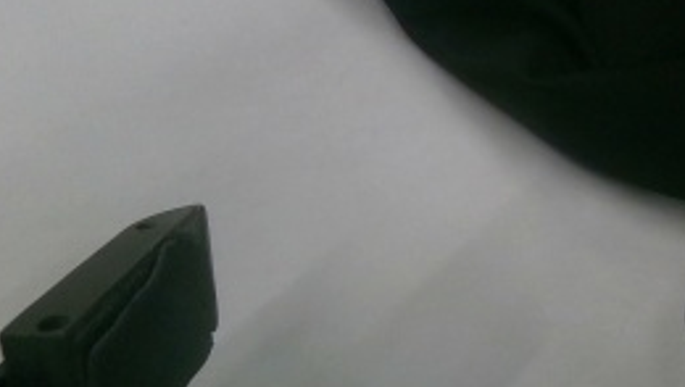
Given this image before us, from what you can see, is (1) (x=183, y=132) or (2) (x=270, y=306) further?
(1) (x=183, y=132)

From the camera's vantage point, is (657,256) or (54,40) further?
(54,40)

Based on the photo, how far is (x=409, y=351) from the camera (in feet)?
0.402

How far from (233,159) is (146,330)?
7.4 cm

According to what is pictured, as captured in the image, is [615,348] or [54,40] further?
[54,40]

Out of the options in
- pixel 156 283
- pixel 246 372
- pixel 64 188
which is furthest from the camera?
pixel 64 188

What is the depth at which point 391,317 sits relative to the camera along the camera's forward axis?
4.97 inches

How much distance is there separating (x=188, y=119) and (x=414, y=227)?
0.064 m

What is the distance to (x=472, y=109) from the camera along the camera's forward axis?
151 millimetres

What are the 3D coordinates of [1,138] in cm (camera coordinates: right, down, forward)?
(-8.3, -1.3, 14.8)

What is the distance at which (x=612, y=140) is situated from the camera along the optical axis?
0.134 meters

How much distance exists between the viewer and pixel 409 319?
126 millimetres

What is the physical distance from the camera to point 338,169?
144 millimetres

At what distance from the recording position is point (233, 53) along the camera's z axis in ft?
0.526

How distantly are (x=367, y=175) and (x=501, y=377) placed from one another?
5.7 cm

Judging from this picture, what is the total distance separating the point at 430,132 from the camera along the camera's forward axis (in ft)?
0.487

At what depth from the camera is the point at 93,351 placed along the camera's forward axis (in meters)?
0.065

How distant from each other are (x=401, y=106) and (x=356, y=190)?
0.028 m

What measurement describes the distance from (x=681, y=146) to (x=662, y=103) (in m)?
0.011

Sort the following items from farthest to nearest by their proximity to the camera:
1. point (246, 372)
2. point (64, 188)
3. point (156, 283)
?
point (64, 188) → point (246, 372) → point (156, 283)

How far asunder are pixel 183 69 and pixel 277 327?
0.076m

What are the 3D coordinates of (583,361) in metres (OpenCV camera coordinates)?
(0.053, 0.037, 0.121)

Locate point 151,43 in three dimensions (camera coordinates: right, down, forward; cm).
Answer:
(-5.2, -4.1, 16.2)
